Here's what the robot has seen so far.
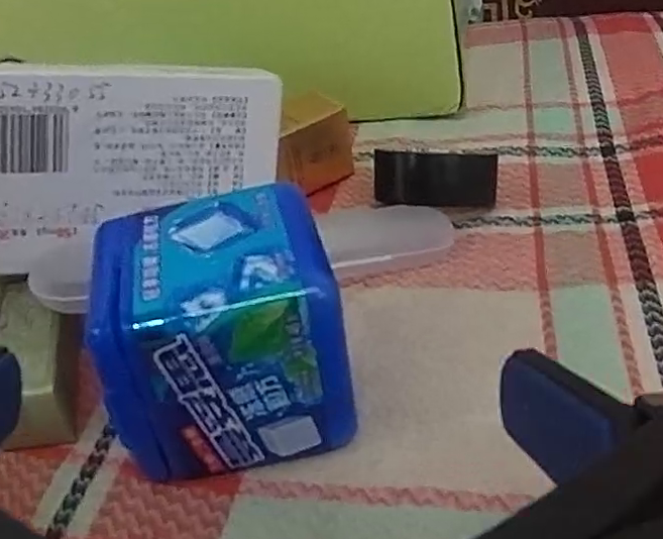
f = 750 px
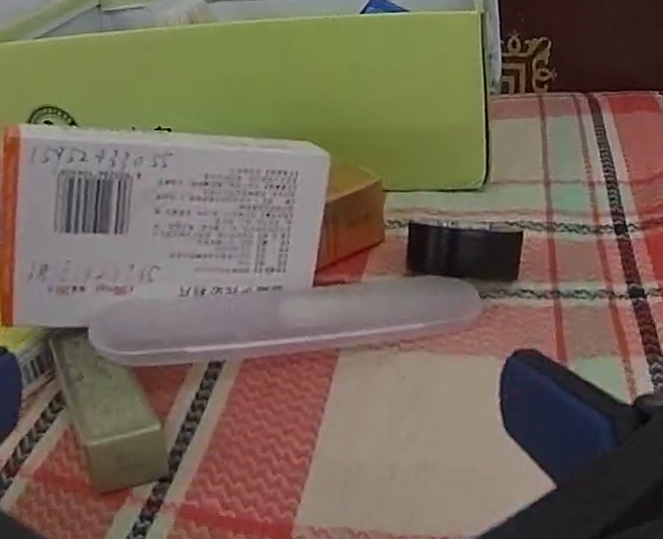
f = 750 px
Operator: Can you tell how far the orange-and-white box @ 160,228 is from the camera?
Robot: 245 mm
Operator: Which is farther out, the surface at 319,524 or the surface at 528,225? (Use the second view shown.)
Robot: the surface at 528,225
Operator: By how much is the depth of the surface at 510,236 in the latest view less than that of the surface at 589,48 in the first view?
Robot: 84 mm
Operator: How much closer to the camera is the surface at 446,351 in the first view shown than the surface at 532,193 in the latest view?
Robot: 139 mm
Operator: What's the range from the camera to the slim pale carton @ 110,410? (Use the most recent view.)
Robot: 212 mm
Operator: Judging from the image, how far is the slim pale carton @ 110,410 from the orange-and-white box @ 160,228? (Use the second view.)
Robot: 65 mm
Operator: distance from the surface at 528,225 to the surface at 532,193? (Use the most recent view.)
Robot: 31 mm
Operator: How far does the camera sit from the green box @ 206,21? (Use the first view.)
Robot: 324 mm
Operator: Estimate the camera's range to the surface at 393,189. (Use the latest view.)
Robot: 367 mm
